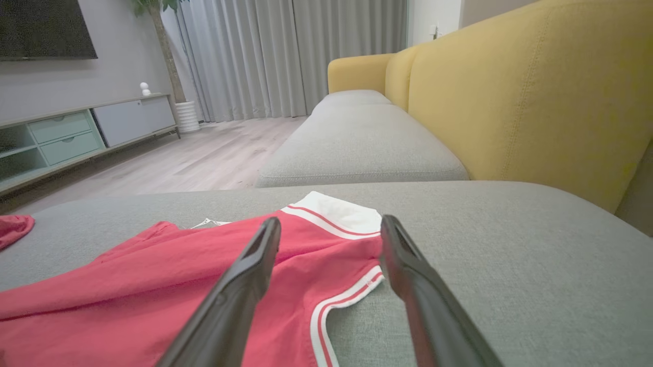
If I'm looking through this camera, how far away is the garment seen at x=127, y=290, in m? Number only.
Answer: 0.220
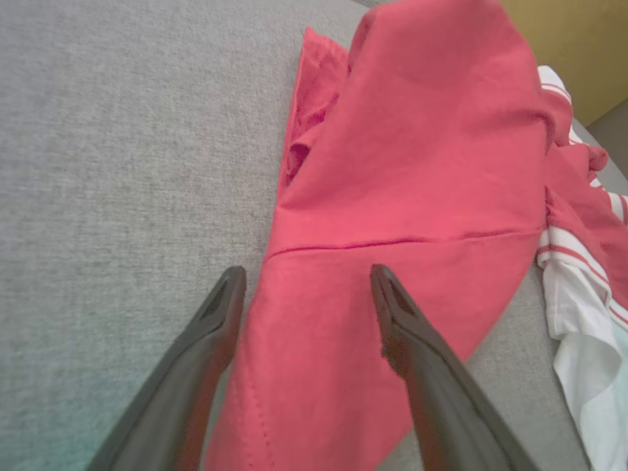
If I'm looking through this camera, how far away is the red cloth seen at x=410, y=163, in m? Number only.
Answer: 0.144
